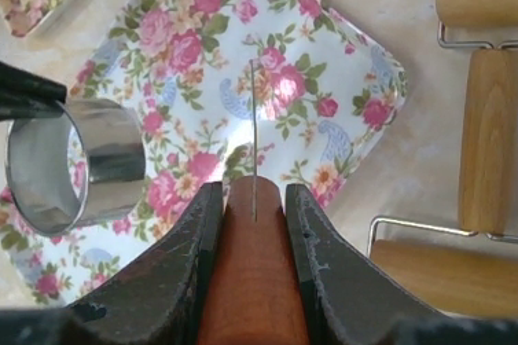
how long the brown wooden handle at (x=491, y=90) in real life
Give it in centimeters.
8.8
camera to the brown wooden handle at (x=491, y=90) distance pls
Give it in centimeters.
28.9
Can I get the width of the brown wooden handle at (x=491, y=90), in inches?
1.0
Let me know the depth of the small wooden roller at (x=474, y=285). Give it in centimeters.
28.5
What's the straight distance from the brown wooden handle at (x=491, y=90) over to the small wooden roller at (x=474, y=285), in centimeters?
9.5
